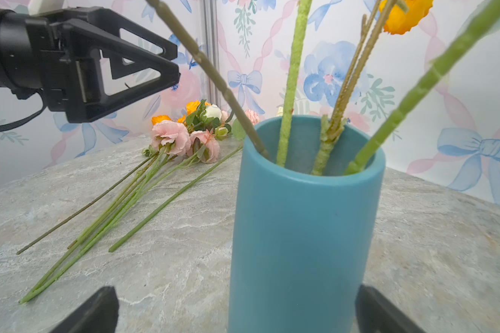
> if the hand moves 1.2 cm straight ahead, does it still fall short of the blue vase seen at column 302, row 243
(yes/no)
Yes
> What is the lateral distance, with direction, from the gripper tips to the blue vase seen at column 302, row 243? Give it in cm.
3.2 cm right
